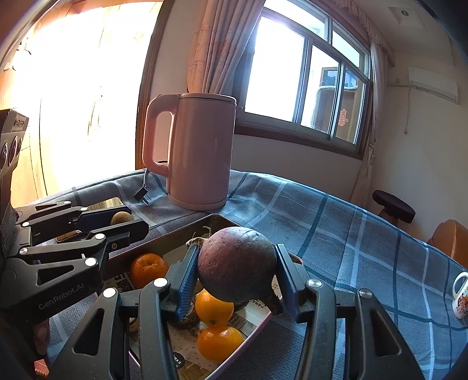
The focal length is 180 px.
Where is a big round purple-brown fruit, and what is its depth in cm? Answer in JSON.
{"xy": [237, 259], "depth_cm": 8.7}
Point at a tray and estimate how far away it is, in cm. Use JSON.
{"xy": [252, 318], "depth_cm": 16.3}
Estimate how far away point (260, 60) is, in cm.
97.5
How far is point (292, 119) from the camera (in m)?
1.32
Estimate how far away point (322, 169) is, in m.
1.59
